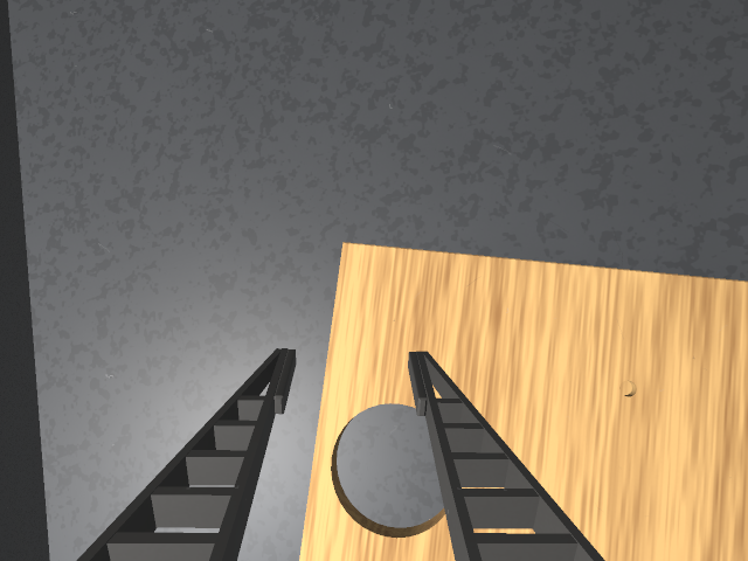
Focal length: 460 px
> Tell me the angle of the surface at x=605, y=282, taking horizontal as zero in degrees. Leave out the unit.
0
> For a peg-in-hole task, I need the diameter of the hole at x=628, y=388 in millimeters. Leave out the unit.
6
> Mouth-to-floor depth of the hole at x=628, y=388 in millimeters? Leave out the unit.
4
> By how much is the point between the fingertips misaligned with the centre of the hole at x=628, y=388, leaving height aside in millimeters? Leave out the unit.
90
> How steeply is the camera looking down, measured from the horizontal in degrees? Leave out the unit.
78
